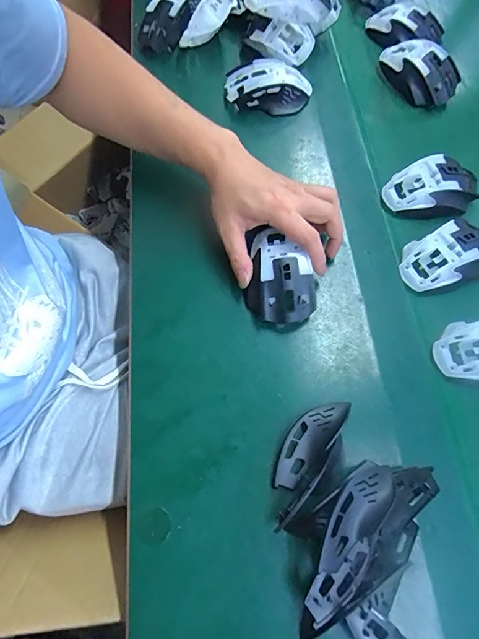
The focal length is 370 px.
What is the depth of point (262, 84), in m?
0.481
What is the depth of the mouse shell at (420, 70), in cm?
53.0
